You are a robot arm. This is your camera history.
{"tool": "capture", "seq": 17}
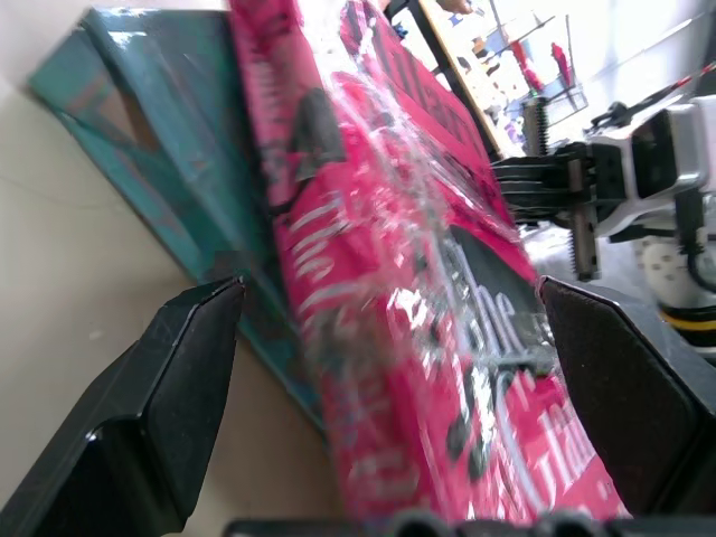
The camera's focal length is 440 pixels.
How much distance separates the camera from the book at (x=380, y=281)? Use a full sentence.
Looking through the camera, the book at (x=380, y=281) is about 9.5 centimeters away.
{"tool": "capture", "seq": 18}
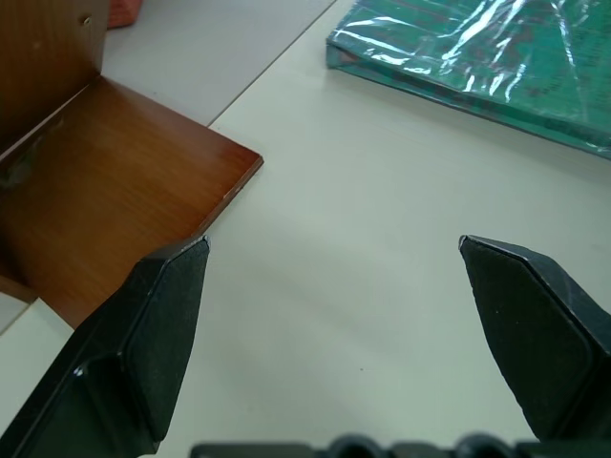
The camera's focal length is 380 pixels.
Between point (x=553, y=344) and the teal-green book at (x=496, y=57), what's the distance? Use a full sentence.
Measured in 3D, the distance from point (x=553, y=344) to the teal-green book at (x=496, y=57) is 28.2 centimeters.
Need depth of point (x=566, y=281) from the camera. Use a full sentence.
The picture puts point (x=566, y=281) at a depth of 7.0 centimeters.
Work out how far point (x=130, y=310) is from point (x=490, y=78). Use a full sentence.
The segment joining point (x=130, y=310) and point (x=490, y=78) has a length of 29.5 centimeters.
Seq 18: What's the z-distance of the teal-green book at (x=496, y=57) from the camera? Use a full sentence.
From where the picture was taken, the teal-green book at (x=496, y=57) is about 28.1 centimeters away.
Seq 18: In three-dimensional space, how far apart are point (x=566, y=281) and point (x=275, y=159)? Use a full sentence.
distance from point (x=566, y=281) to point (x=275, y=159) is roughly 23.7 centimeters
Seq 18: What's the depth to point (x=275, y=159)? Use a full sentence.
As far as I can tell, point (x=275, y=159) is 28.7 centimeters from the camera.
